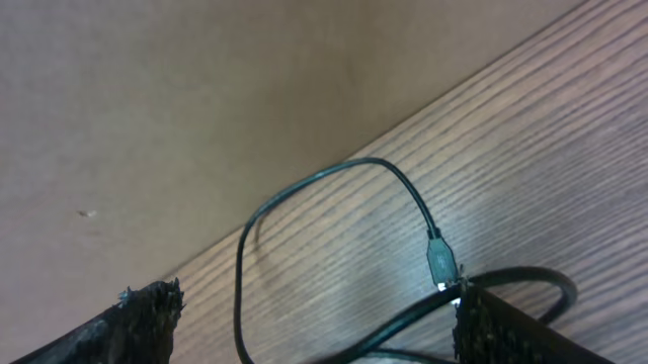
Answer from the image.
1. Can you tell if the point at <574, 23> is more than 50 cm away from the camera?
nope
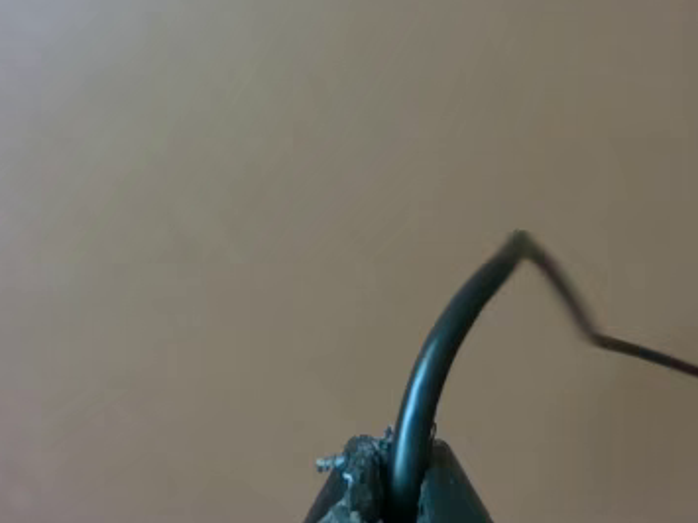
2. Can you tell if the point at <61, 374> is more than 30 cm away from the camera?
yep
